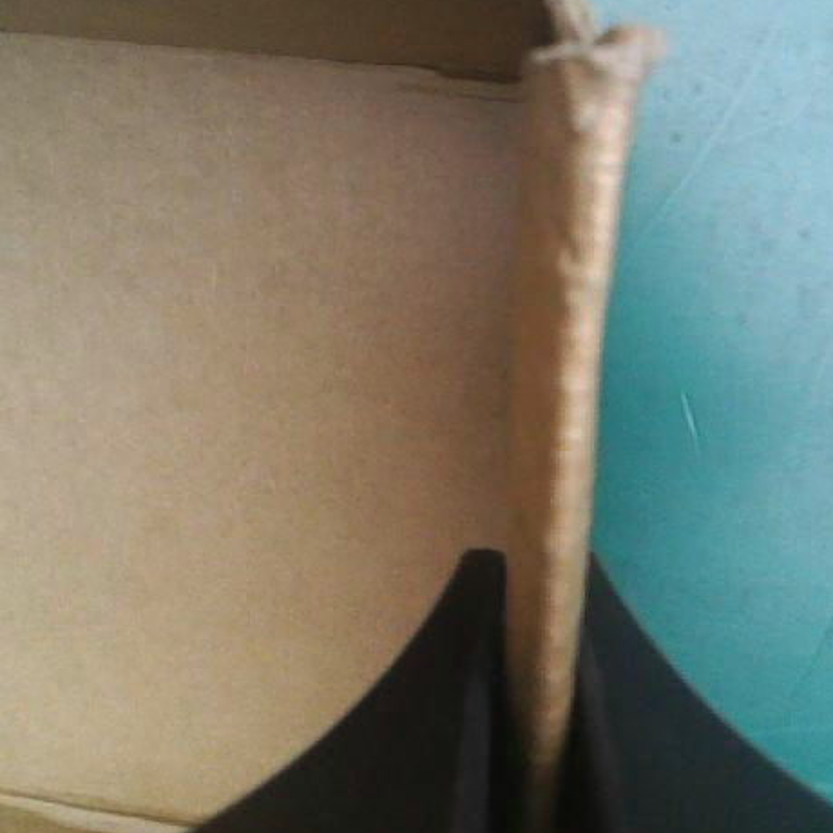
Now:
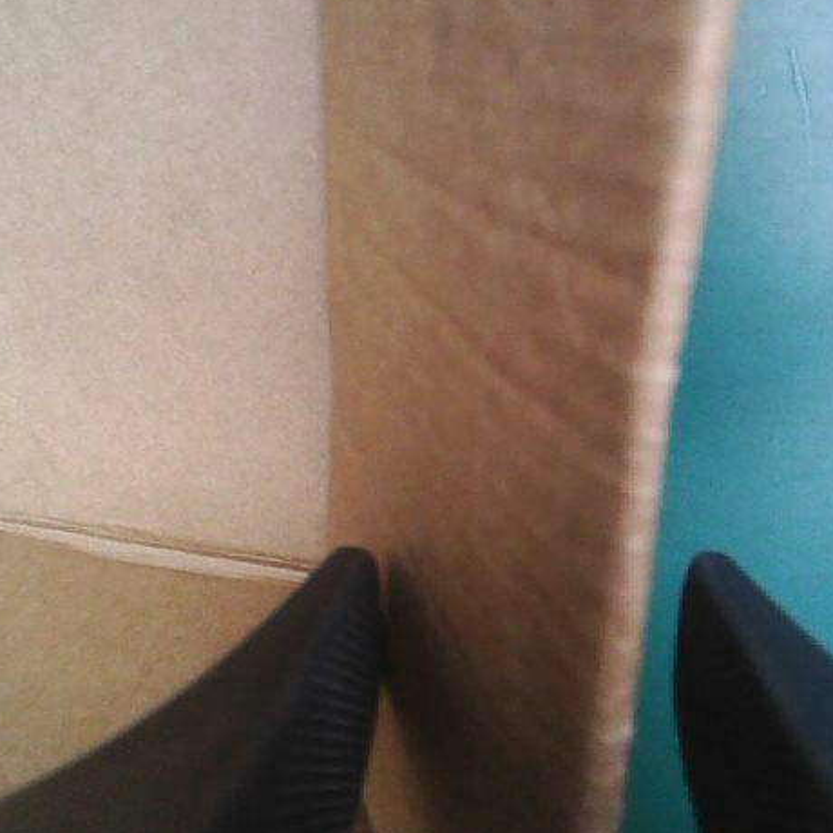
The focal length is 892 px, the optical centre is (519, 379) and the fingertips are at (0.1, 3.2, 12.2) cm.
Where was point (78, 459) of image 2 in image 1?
[49, 734]
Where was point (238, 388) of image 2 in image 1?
[199, 676]
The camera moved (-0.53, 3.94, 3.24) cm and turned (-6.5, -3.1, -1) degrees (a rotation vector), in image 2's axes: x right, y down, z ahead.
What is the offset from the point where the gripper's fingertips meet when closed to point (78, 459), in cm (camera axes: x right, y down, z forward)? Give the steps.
In image 1: (49, 734)
Lens distortion: small
Without the rotation = (49, 734) rotated by (6.5, 3.1, 1) degrees = (120, 607)
Parallax in y = 607 - 459 = 148 px
Pixels from centre = 607 - 379 = 228 px
Depth = (focal length · move down - pixels from centre · move ahead) / parallax = (892 · 3.94 - 228 · 3.24) / 148 = (3514.48 - 738.72) / 148 = 2775.76 / 148 = 18.8 cm
Right of the camera ≈ -9.1 cm
Down from the camera ≈ 1.6 cm
Offset = (right, down, depth) - fingertips = (-9.1, 1.6, 18.8) - (0.1, 3.2, 12.2) = (-9.2, -1.6, 6.6) cm
Is that point where the fingertips would close? no
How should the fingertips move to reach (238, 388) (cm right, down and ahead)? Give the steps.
In image 1: (199, 676)
Lens distortion: small
Without the rotation = (199, 676) rotated by (6.5, 3.1, 1) degrees = (257, 558)
Parallax in y = 558 - 388 = 170 px
Pixels from centre = 558 - 379 = 179 px
Depth = (focal length · move down - pixels from centre · move ahead) / parallax = (892 · 3.94 - 179 · 3.24) / 170 = (3514.48 - 579.96) / 170 = 2934.52 / 170 = 17.3 cm
Right of the camera = (x - centre x) · depth / focal length = (238 - 519) · 17.3 / 892 = -5.4 cm
Down from the camera = (y - centre y) · depth / focal length = (388 - 379) · 17.3 / 892 = 0.2 cm
Offset = (right, down, depth) - fingertips = (-5.4, 0.2, 17.3) - (0.1, 3.2, 12.2) = (-5.5, -3.0, 5.1) cm
Is that point where the fingertips would close? no
